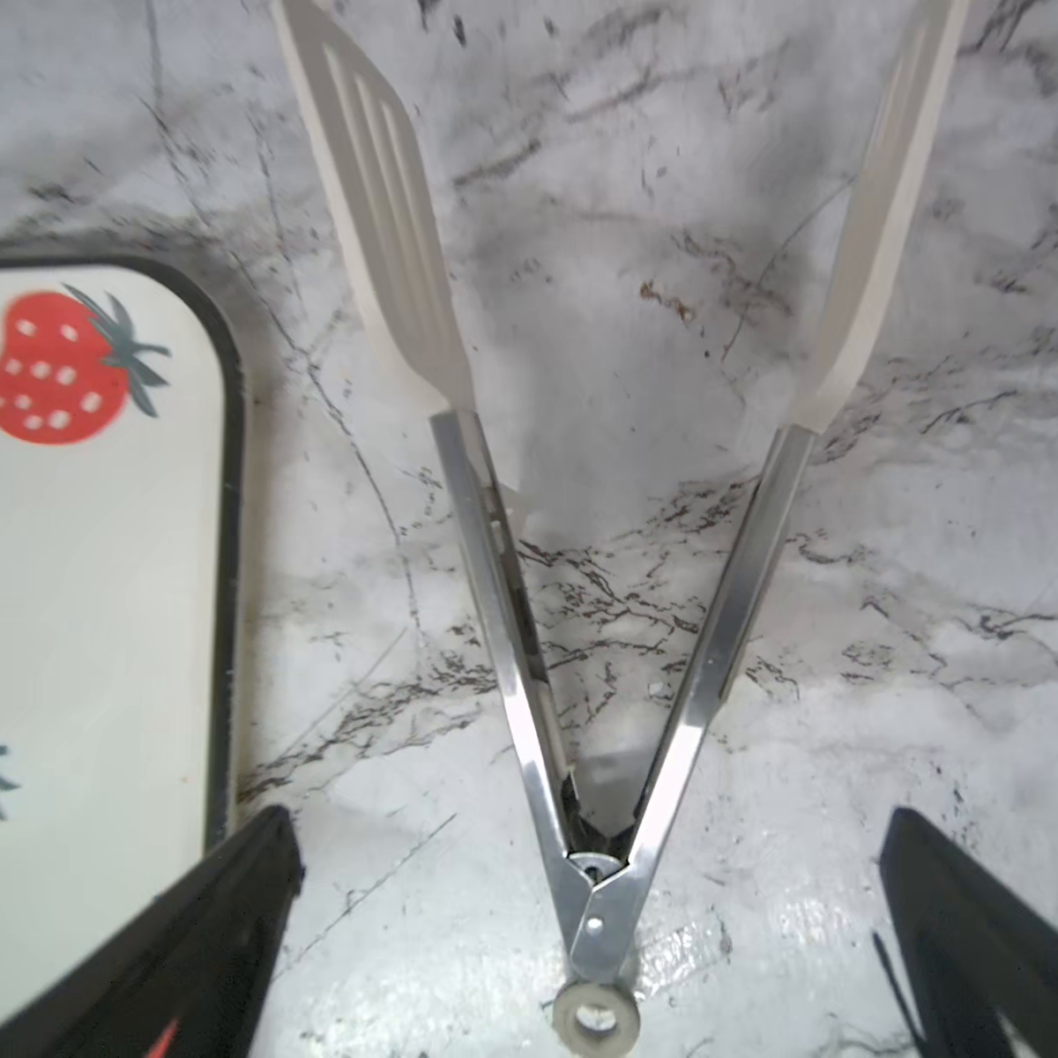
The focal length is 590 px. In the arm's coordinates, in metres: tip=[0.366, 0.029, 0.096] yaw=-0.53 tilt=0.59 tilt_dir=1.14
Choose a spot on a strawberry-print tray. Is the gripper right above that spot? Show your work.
Strawberry-print tray: pixel (48, 568)
Where the gripper would land: (636, 734)
Gap right in the image ≈ -0.190 m
Gap up in the image ≈ 0.046 m
Image right, in the arm's axes = (cos(yaw), sin(yaw)) = (cos(-0.53), sin(-0.53)) = (0.863, -0.506)
Image up, in the arm's axes = (-sin(yaw), cos(yaw)) = (0.506, 0.863)
Move = gap right · image right + gap up · image up = -0.190 · (0.863, -0.506) + 0.046 · (0.506, 0.863) = (-0.141, 0.136) m
Target = tip + move = (0.366, 0.029) + (-0.141, 0.136) = (0.225, 0.165) m
Length of the move = √((-0.141)² + 0.136²) = 0.196 m
Lined up (within 0.02 m)? 0.196 ≥ 0.02, so no
